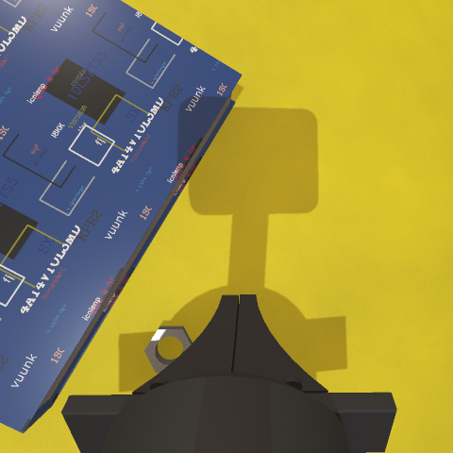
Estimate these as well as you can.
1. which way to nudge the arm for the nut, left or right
Left.
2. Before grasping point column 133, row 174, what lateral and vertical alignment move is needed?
0.036 m left; 0.054 m up.
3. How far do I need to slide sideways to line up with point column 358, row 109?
0.055 m right.
